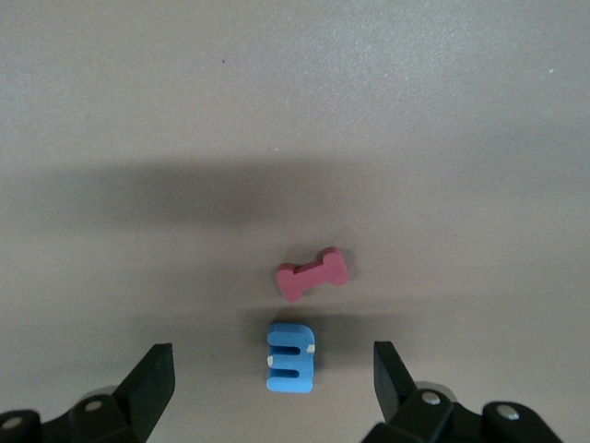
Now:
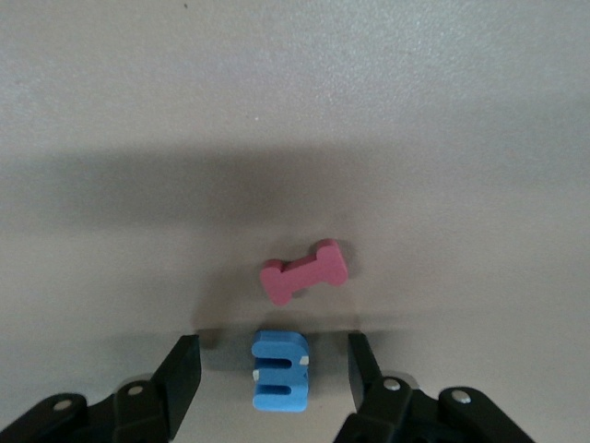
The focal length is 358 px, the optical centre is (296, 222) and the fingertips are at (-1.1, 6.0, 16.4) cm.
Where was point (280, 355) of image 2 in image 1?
[291, 344]
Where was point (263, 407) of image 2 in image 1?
[275, 388]
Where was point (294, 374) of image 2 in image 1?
[302, 359]
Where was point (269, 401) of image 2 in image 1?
[281, 384]
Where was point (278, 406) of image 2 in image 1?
[288, 388]
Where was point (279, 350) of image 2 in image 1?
[290, 339]
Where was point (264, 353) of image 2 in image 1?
[277, 341]
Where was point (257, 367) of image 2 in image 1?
[271, 354]
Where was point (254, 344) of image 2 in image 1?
[269, 334]
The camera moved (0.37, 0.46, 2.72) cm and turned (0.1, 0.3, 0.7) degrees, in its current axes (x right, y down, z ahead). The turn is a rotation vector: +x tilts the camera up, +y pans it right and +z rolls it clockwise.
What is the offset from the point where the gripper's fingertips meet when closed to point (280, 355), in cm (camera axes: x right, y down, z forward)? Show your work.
Same point in image 1: (291, 344)
Lens distortion: small, but there's too little parallax to triangulate reliably
Estimated depth ≈ 14.8 cm
Right of the camera = (x − centre x) × depth / focal length = (280 − 296) × 14.8 / 358 = -0.7 cm
Down from the camera = (y − centre y) × depth / focal length = (355 − 222) × 14.8 / 358 = 5.5 cm
Offset = (right, down, depth) − fingertips = (-0.7, 5.5, 14.8) − (-1.1, 6.0, 16.4) = (0.4, -0.5, -1.6) cm
Is that point where the fingertips would close? yes
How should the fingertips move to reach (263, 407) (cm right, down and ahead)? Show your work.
Same point in image 1: (275, 388)
Lens distortion: small
Corrected for the turn = (275, 388) rotated by (-0.1, -0.3, -0.7) degrees = (275, 389)
Parallax in y = 389 − 407 = -18 px
Pixels from centre = 389 − 222 = 167 px
Depth = (focal length × move down − pixels from centre × move ahead) / parallax = (358 × 0.46 − 167 × 2.72) / (-18) = (164.68 − 454.24) / (-18) = -289.56 / (-18) = 16.1 cm
Right of the camera = (x − centre x) × depth / focal length = (263 − 296) × 16.1 / 358 = -1.5 cm
Down from the camera = (y − centre y) × depth / focal length = (407 − 222) × 16.1 / 358 = 8.3 cm
Offset = (right, down, depth) − fingertips = (-1.5, 8.3, 16.1) − (-1.1, 6.0, 16.4) = (-0.4, 2.3, -0.3) cm
Is that point where the fingertips would close? no
